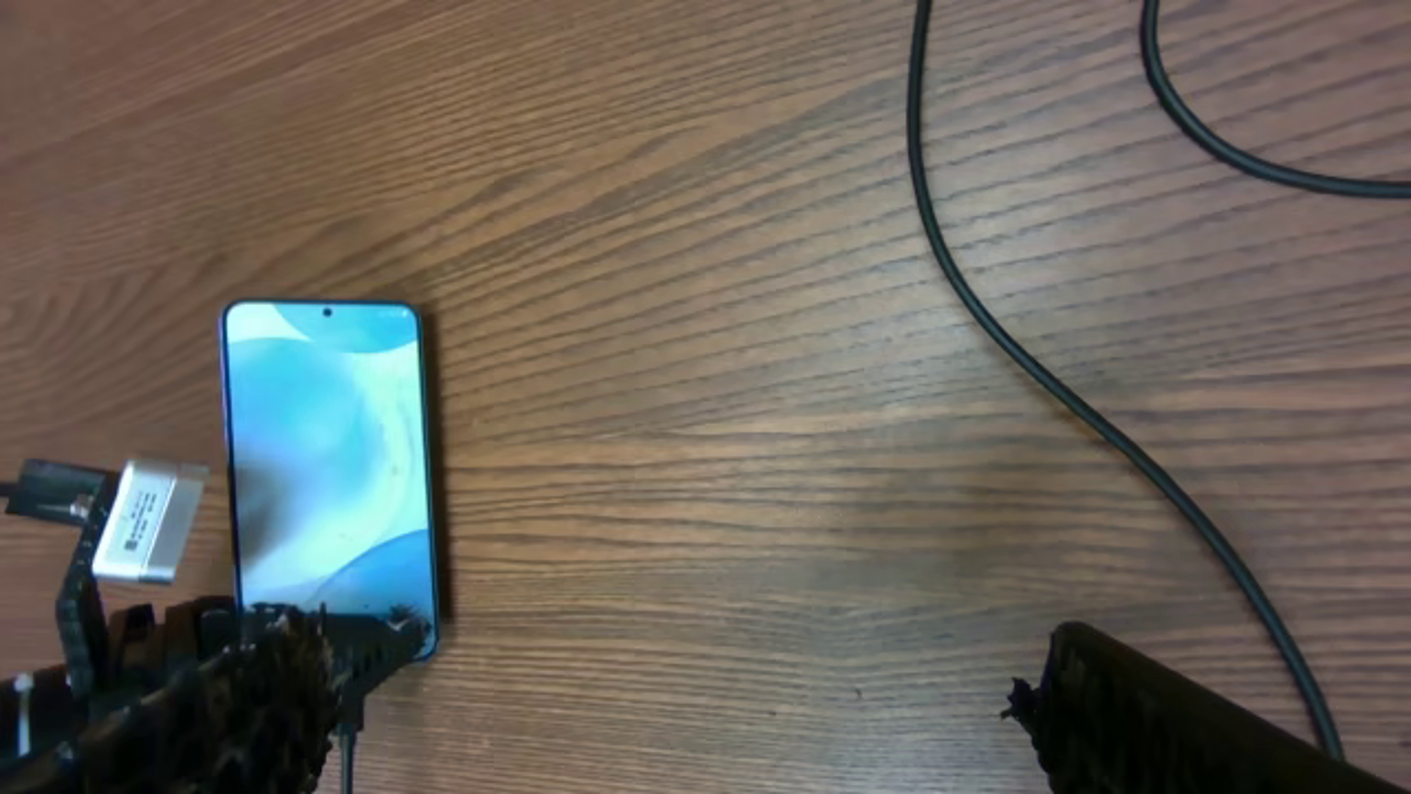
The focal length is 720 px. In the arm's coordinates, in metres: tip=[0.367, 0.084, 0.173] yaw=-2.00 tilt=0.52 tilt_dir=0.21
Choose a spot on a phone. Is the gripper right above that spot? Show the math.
Phone: at (320, 356)
Where the gripper would land: (857, 478)
Offset right in the image ≈ -0.232 m
Offset up in the image ≈ 0.045 m
Image right, in the arm's axes = (cos(yaw), sin(yaw)) = (cos(-2.00), sin(-2.00)) = (-0.416, -0.909)
Image up, in the arm's axes = (-sin(yaw), cos(yaw)) = (0.909, -0.416)
Move = offset right × image right + offset up × image up = -0.232 × (-0.416, -0.909) + 0.045 × (0.909, -0.416) = (0.137, 0.192) m
New position = tip + move = (0.367, 0.084) + (0.137, 0.192) = (0.504, 0.276) m
Distance to move = √(0.137² + 0.192²) = 0.236 m
Lined up (within 0.02 m)? 0.236 ≥ 0.02, so no
